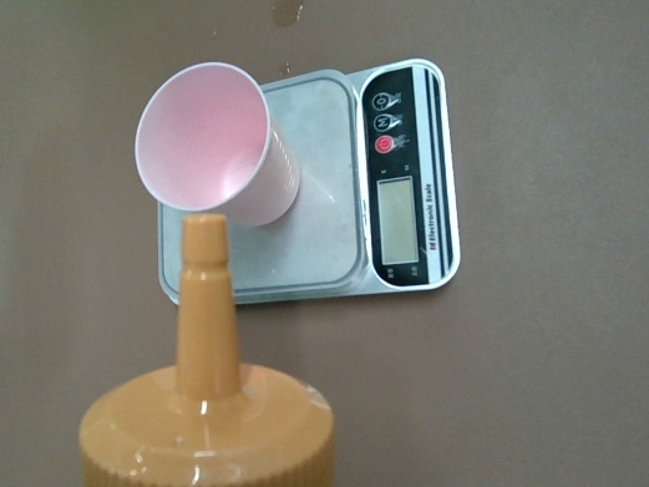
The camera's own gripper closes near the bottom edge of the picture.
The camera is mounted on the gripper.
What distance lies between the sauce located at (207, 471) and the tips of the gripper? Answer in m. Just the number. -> 0.091
